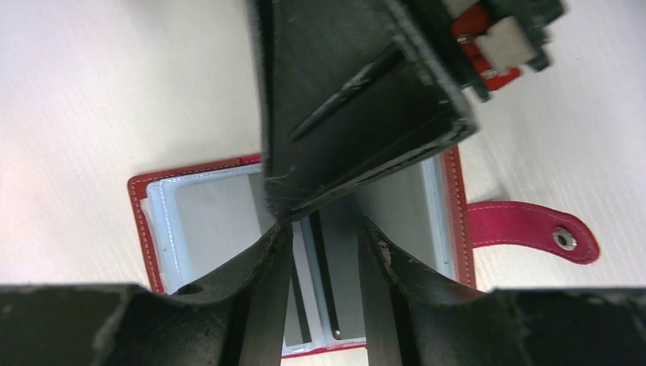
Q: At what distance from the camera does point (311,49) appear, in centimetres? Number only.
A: 8.6
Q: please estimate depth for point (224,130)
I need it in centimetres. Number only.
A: 15.8
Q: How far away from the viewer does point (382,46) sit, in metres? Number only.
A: 0.077
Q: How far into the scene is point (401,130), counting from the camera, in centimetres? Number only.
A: 8.6
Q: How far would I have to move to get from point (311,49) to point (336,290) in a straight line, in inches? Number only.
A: 4.3
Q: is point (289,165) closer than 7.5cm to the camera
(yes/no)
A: no
